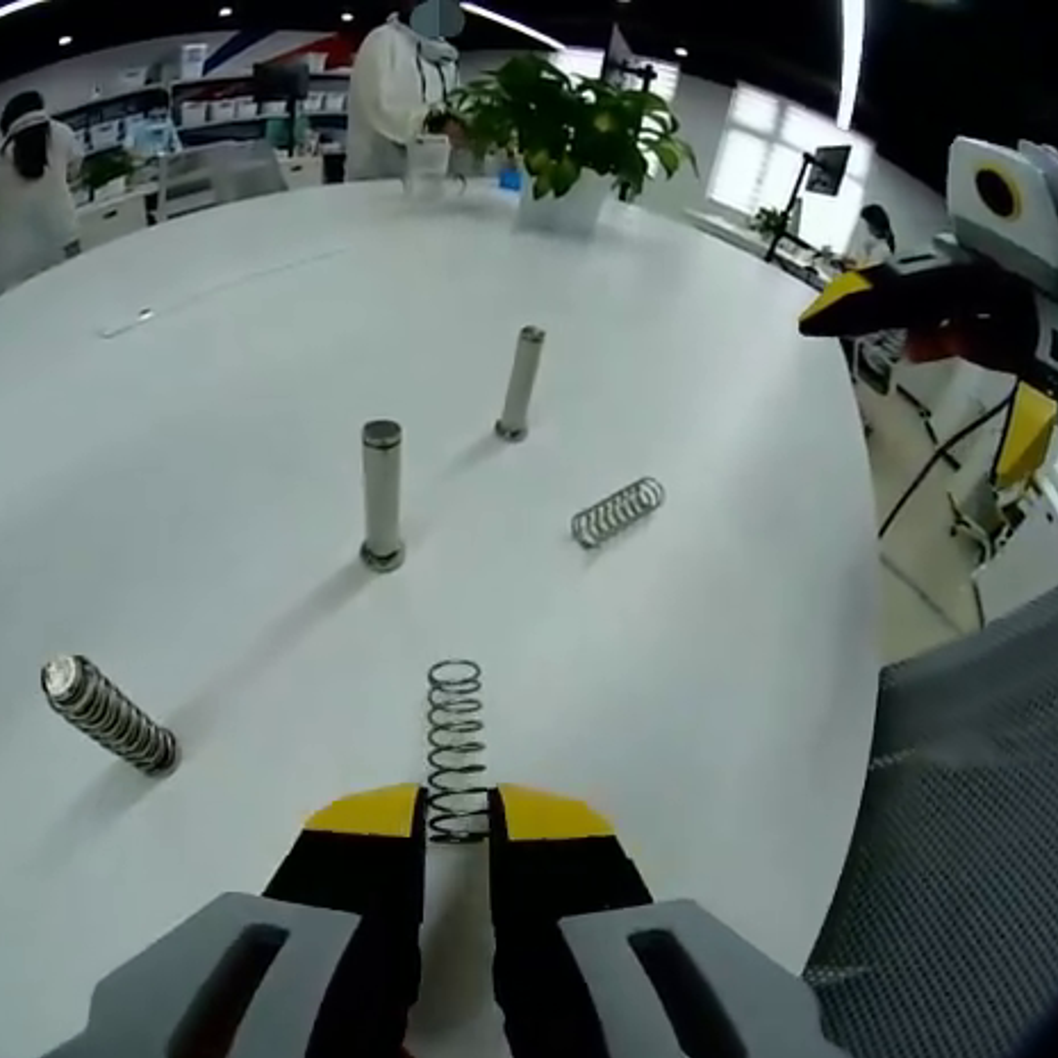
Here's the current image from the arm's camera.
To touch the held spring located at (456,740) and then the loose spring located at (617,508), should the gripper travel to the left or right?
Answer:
right
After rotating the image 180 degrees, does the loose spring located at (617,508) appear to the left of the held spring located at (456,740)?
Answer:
yes
